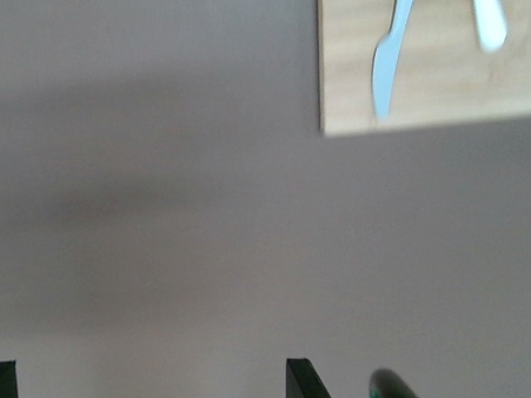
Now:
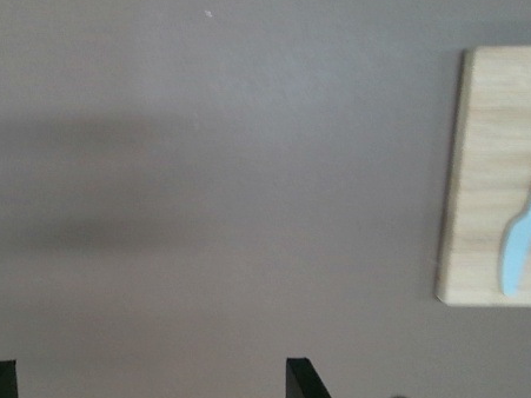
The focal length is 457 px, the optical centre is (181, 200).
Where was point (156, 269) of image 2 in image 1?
[56, 133]
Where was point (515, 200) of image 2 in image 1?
[377, 23]
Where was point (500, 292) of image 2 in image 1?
[375, 115]
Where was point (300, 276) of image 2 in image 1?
[189, 124]
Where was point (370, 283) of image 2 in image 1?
[255, 123]
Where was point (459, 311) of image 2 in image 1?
[341, 141]
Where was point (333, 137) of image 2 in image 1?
out of view
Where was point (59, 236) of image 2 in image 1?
out of view
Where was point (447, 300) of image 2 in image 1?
[328, 129]
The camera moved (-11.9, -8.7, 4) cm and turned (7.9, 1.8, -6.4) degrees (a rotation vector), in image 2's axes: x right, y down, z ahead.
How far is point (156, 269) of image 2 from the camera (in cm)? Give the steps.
Same point in image 1: (56, 133)
Lens distortion: small
Corrected for the turn = (56, 133) rotated by (-7.9, -1.8, 6.4) degrees = (47, 182)
Disparity in x = 47 - 156 = -109 px
Pixels from centre = 47 - 181 = -134 px
Depth = (focal length * move right - pixels from centre * move ahead) / disparity = (457 * (-11.9) - (-134) * 4) / (-109) = (-5438.3 - (-536)) / (-109) = -4902.3 / (-109) = 45.0 cm
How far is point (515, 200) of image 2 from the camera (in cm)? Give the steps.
Same point in image 1: (377, 23)
Lens distortion: small
Corrected for the turn = (377, 23) rotated by (-7.9, -1.8, 6.4) degrees = (367, 114)
Disparity in x = 367 - 515 = -148 px
Pixels from centre = 367 - 181 = 186 px
Depth = (focal length * move right - pixels from centre * move ahead) / disparity = (457 * (-11.9) - 186 * 4) / (-148) = (-5438.3 - 744) / (-148) = -6182.3 / (-148) = 41.8 cm
